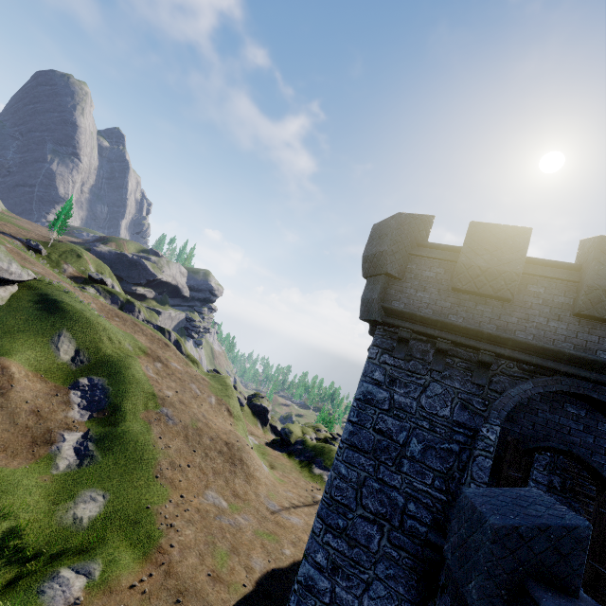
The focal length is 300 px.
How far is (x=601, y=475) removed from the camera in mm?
7125

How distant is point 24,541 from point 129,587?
626cm

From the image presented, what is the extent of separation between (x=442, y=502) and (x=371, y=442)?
202cm

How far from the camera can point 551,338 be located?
6.94 metres

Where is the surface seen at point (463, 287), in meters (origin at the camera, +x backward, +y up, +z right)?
(-7.70, 0.40, 4.08)

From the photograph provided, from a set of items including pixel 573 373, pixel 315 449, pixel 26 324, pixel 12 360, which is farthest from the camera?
pixel 315 449

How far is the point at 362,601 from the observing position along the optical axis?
7332mm

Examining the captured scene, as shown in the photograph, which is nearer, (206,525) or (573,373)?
(573,373)

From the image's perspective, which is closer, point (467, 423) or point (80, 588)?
point (467, 423)

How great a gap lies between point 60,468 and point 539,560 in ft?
85.9

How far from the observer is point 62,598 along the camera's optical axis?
1267cm

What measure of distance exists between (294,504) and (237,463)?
619cm

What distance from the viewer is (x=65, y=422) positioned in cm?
2380

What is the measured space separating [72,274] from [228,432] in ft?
144

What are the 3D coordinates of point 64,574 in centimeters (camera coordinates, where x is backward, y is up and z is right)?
(-1387, -1242, -1090)

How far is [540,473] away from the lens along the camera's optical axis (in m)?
12.5

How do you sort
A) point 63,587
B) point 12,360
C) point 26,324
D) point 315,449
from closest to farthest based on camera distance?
point 63,587
point 12,360
point 26,324
point 315,449

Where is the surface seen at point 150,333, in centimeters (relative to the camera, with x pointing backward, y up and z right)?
(-4516, -459, -2279)

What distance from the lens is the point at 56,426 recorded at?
23.1 m

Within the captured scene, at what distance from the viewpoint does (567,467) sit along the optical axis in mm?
12445

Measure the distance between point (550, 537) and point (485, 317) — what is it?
4.54 metres

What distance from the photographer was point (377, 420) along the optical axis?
8312mm

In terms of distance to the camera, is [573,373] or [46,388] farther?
[46,388]
